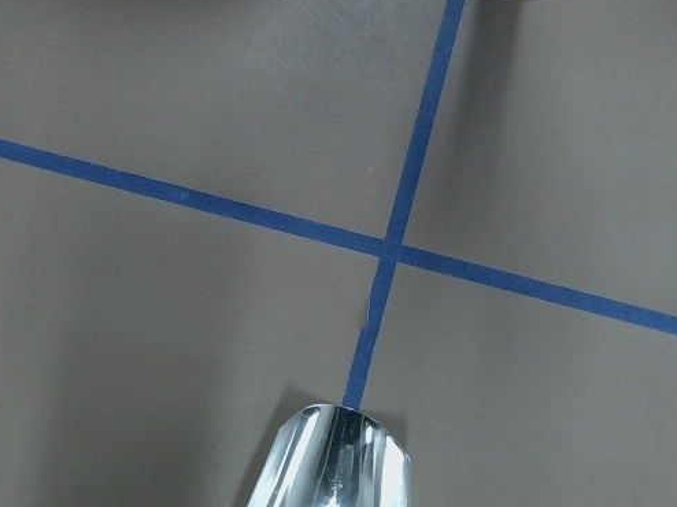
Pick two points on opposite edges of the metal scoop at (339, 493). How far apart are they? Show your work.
True size: about 8.1 cm
Endpoints: (252, 493), (407, 493)
Size in pixels = 407 - 252 = 155 px
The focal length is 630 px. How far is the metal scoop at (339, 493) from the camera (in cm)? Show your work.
Distance = focal length * true size / size in pixels = 630 * 8.1 / 155 = 32.9 cm
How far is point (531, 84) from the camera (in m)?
0.36
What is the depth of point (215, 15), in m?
0.35
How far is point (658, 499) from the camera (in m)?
0.35
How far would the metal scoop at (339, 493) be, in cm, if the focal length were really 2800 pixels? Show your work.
Distance = focal length * true size / size in pixels = 2800 * 8.1 / 155 = 146.3 cm
